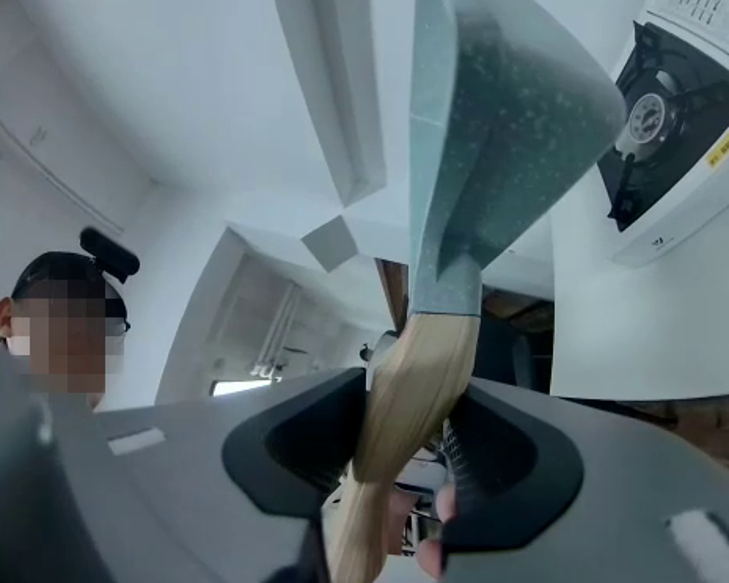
Point 255,184 appears at a camera distance of 1010 millimetres.
The distance between the camera and point 201,239 comes out to 1177 millimetres.
Point 293,316 has a depth from the camera of 3563 millimetres.
In camera coordinates, point 300,304 has a depth of 3773 millimetres.
